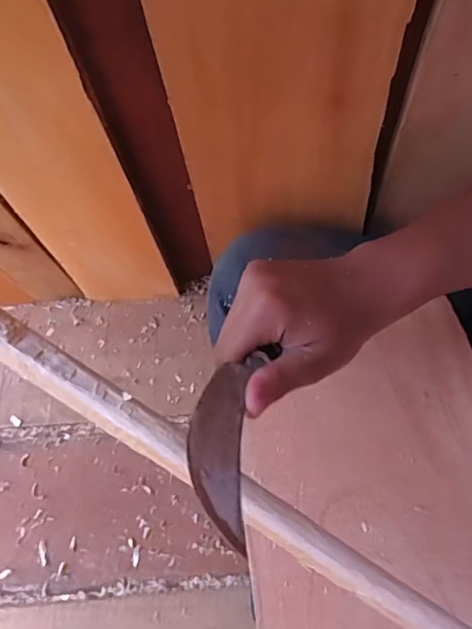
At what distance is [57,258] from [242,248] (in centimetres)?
22.5

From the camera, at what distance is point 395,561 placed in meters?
0.370

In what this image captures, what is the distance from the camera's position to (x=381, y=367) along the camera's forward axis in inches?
16.83

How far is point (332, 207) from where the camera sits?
0.515 metres

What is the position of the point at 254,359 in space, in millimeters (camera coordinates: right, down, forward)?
(12, 24, 297)

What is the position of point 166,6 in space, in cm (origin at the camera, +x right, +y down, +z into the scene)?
(-4.1, -18.5, 30.7)

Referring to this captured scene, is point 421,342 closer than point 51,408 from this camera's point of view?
Yes

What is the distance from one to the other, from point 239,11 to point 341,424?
30.3 cm

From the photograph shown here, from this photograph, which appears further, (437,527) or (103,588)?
(103,588)

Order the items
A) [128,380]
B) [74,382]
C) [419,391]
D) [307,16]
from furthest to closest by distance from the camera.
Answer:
[128,380]
[419,391]
[307,16]
[74,382]

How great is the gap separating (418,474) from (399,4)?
1.064 feet

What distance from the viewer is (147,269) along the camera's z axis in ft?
2.059

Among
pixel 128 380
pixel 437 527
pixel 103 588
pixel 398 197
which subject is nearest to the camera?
pixel 437 527

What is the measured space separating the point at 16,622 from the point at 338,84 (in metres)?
0.614

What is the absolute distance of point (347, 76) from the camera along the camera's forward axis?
0.353m

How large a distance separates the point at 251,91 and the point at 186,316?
0.371 metres

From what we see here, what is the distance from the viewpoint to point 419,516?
0.381 meters

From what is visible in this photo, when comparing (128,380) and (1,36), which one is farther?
(128,380)

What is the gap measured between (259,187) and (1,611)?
20.23 inches

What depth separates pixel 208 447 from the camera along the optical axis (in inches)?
9.25

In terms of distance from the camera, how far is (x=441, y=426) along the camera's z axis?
40.3 centimetres

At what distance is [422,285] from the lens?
1.085 ft

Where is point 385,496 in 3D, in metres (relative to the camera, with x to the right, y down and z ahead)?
(0.112, 0.132, 0.388)
